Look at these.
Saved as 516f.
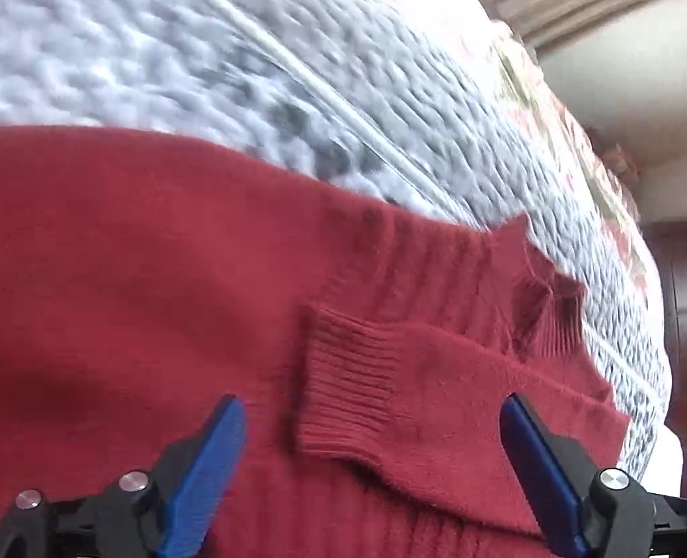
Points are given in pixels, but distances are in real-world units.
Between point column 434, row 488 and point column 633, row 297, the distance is 41.1 cm.
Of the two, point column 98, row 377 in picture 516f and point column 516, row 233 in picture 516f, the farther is point column 516, row 233 in picture 516f.
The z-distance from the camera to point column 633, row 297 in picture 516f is 44.7 cm.
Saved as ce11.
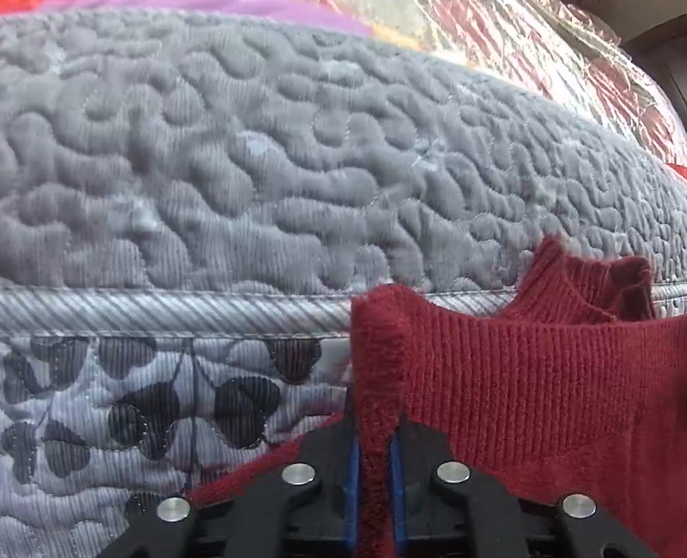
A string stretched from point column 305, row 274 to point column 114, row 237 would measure 7.6 cm.
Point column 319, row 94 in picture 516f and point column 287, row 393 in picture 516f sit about 17.8 cm from each other.
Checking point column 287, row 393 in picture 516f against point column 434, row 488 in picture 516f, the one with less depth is point column 287, row 393 in picture 516f.
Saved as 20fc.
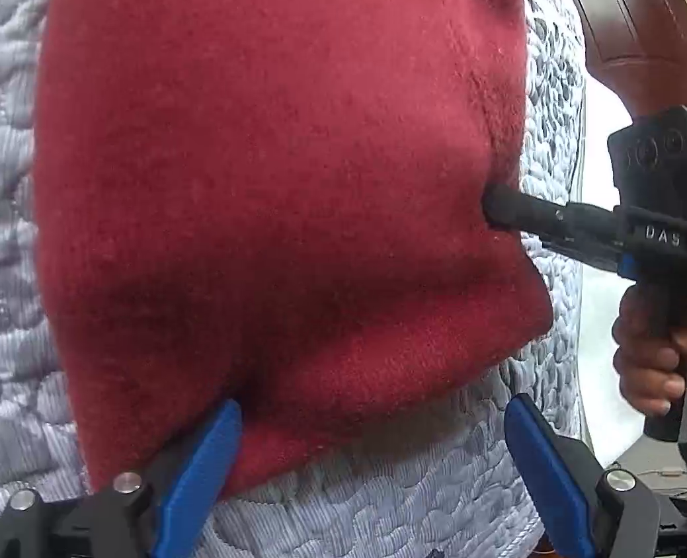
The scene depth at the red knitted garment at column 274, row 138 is 11.3 cm.
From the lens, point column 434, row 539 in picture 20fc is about 20.3 cm away.
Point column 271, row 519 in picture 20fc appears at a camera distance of 14.1 cm.
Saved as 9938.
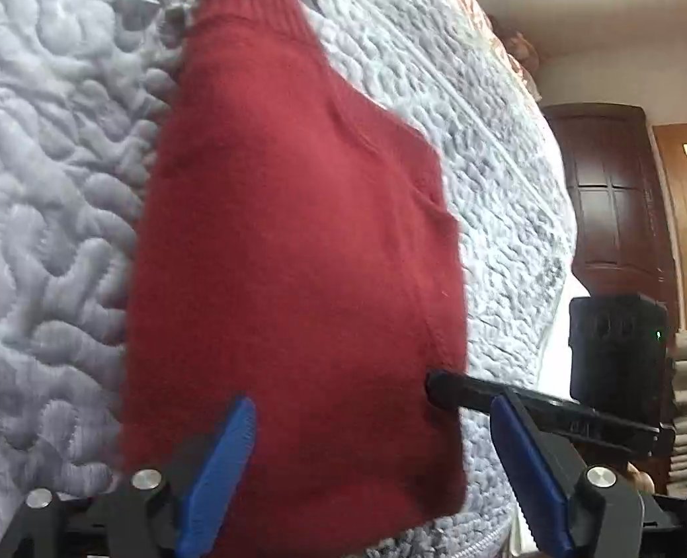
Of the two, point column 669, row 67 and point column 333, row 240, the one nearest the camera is point column 333, row 240.
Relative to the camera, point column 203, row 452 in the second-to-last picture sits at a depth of 9.2 cm.
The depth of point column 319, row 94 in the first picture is 23.7 cm.
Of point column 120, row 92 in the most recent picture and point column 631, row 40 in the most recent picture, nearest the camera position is point column 120, row 92 in the most recent picture.
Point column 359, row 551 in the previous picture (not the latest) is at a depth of 16.7 cm.
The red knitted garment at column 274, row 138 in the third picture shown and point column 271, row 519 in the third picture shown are 14.1 cm apart.
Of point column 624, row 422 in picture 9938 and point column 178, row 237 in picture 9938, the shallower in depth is point column 178, row 237 in picture 9938.
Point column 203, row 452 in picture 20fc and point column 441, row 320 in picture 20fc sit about 11.2 cm from each other.
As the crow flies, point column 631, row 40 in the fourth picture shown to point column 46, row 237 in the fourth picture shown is 251.2 cm.
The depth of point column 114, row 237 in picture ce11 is 12.9 cm.
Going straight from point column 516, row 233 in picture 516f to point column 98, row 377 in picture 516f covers 30.5 cm.
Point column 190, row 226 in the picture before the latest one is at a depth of 10.4 cm.
